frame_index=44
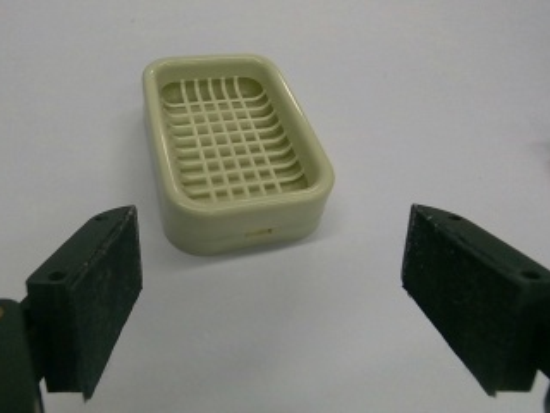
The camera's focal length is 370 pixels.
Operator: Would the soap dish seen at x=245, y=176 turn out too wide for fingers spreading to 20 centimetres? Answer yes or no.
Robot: No
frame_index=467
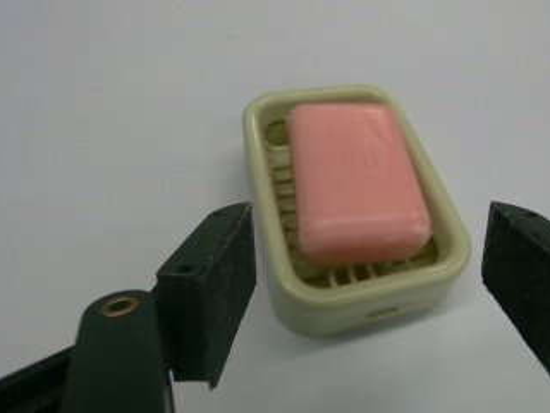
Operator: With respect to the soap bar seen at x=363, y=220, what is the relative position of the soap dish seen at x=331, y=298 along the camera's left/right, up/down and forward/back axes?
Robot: Left 1.3 centimetres, down 2.9 centimetres, back 0.7 centimetres
